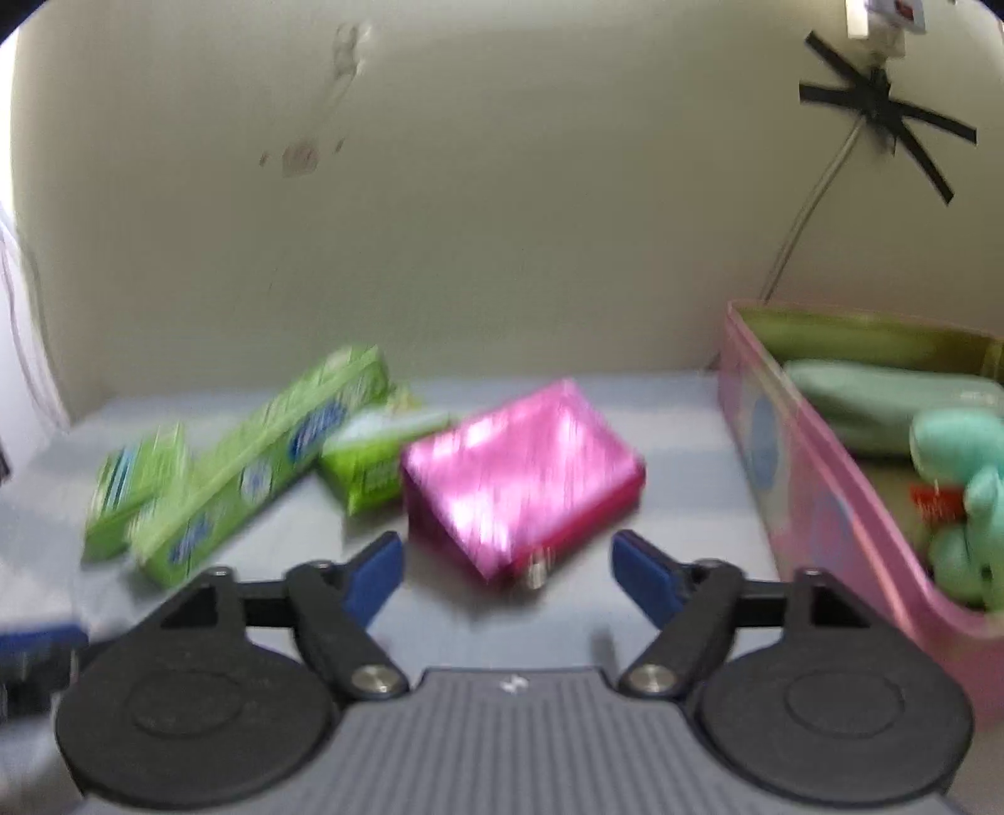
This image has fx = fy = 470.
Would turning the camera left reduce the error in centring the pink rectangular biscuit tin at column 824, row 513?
No.
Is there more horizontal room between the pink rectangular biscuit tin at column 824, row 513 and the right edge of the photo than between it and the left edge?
No.
